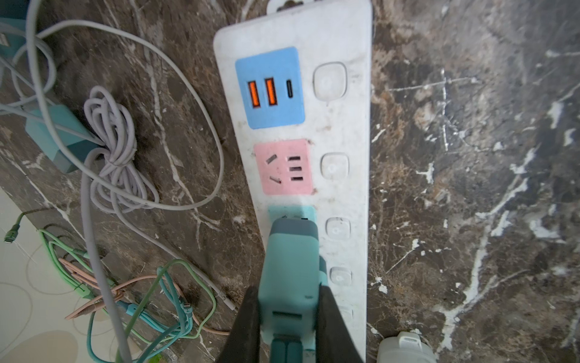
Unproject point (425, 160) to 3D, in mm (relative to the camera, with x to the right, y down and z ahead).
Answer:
(90, -13, 132)

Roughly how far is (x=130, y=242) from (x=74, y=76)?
0.592ft

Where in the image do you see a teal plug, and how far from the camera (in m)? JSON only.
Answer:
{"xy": [290, 269], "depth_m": 0.090}

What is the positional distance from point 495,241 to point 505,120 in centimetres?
8.3

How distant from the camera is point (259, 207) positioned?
144 mm

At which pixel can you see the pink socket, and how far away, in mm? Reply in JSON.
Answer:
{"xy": [284, 167], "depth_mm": 125}

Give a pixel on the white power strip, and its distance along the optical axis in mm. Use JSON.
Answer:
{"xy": [345, 132], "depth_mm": 108}

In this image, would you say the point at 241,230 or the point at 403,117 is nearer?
the point at 403,117

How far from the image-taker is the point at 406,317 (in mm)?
198

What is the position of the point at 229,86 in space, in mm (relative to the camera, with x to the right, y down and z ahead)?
(-32, -49, 112)

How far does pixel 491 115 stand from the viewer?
0.372 ft

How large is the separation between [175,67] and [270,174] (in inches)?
3.94

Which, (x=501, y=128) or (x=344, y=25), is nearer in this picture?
(x=344, y=25)

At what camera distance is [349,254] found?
14.2 centimetres

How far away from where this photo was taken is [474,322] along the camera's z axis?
0.18 m

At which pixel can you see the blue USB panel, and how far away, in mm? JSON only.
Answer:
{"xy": [269, 88], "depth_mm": 108}

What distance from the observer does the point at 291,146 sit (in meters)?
0.12

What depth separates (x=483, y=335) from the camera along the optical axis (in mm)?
184

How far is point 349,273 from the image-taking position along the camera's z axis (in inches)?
5.84

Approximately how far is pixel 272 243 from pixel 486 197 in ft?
0.47

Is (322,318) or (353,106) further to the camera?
(353,106)
